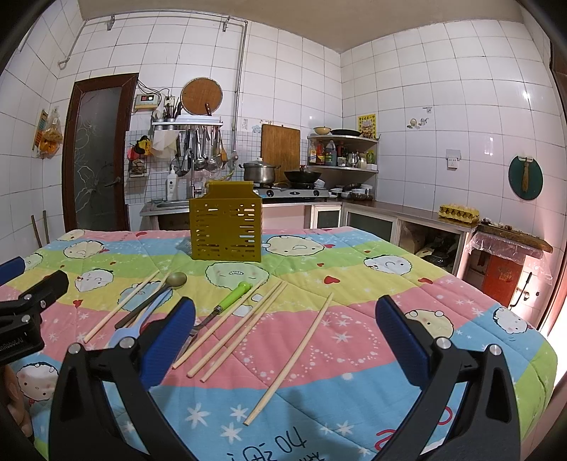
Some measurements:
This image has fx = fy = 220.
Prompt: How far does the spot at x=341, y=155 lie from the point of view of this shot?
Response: Looks like 2.138 m.

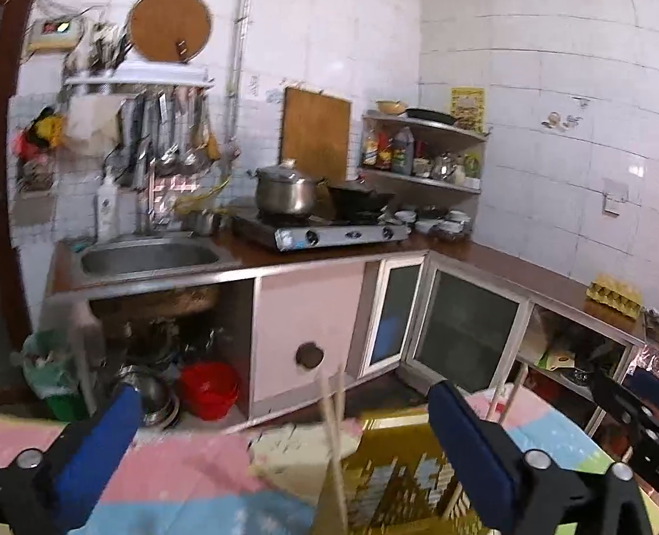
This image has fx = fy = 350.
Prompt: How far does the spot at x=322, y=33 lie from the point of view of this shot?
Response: Looks like 1.578 m.

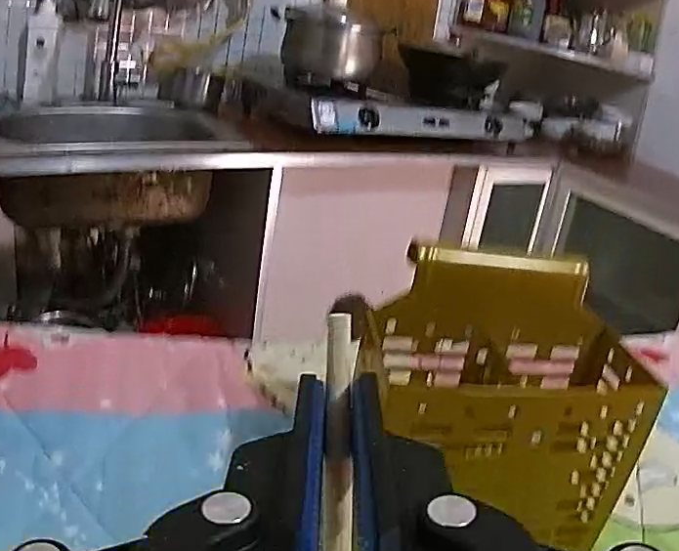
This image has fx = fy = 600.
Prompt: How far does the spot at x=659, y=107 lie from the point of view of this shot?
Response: Looks like 1.879 m.

